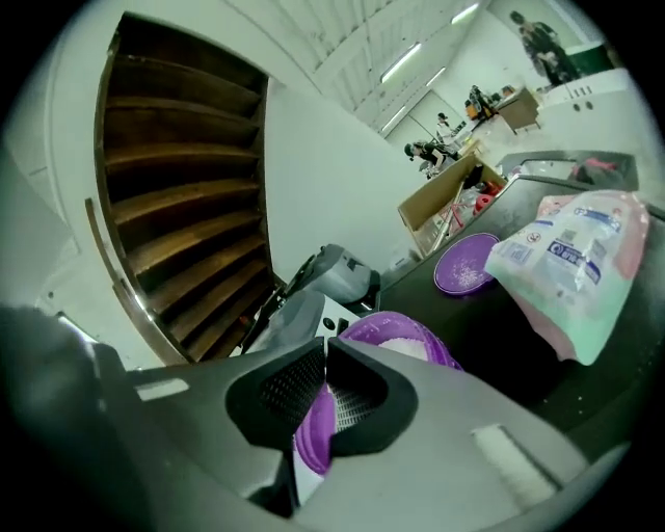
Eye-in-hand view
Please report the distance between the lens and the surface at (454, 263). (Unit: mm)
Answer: ~307 mm
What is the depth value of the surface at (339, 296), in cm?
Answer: ~101.6 cm
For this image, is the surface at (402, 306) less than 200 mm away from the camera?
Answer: nope
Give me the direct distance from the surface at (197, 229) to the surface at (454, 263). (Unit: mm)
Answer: ~1380 mm
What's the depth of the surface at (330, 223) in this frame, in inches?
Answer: ~54.7 in
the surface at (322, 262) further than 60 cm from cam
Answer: yep
